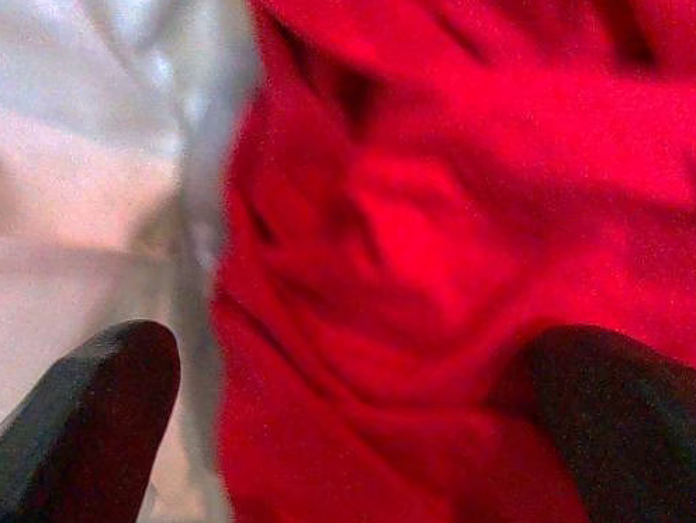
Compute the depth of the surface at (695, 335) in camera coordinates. The surface at (695, 335) sits 9.9 centimeters from the camera.
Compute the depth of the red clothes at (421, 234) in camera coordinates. The red clothes at (421, 234) sits 10.1 centimeters from the camera.
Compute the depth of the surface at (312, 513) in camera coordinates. The surface at (312, 513) sits 10.6 centimeters from the camera.
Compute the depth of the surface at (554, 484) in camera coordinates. The surface at (554, 484) sits 9.9 centimeters from the camera.
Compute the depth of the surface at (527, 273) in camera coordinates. The surface at (527, 273) sits 10.2 centimeters from the camera.
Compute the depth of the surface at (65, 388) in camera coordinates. The surface at (65, 388) sits 6.9 centimeters from the camera.
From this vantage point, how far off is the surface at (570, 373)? The camera sees the surface at (570, 373) at a depth of 9.3 centimeters.
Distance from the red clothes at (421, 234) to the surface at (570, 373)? The real-world distance between the surface at (570, 373) and the red clothes at (421, 234) is approximately 3.3 centimeters.
